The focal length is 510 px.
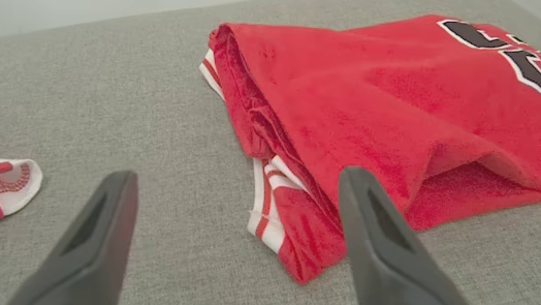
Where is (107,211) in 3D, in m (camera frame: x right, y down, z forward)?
(-0.031, 0.011, 0.095)

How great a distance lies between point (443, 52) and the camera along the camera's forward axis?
0.288 metres

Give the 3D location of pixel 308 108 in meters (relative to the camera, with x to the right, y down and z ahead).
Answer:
(0.018, -0.022, 0.243)

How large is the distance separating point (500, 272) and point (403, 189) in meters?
0.057

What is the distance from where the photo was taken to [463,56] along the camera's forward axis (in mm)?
276

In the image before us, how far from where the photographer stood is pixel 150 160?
26.9 centimetres

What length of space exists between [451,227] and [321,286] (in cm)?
6.9

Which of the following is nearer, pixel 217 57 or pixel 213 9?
pixel 217 57

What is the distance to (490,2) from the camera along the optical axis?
18.44 inches

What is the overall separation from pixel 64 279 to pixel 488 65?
25.4 centimetres

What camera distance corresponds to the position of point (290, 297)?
8.11 inches

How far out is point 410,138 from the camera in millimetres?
213

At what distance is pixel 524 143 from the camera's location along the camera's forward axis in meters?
0.246

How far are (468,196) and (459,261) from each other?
0.030 metres

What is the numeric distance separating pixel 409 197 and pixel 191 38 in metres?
0.243

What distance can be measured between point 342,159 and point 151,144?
116 millimetres

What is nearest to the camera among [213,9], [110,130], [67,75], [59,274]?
[59,274]

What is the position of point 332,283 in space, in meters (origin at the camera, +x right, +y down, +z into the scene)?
(0.026, 0.055, 0.210)

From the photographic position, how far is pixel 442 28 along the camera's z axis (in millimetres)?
326

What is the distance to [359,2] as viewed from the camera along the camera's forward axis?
449mm

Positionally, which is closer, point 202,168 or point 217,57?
point 202,168

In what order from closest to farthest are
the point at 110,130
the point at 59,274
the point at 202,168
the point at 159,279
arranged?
the point at 59,274 < the point at 159,279 < the point at 202,168 < the point at 110,130

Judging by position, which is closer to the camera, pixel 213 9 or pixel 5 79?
pixel 5 79
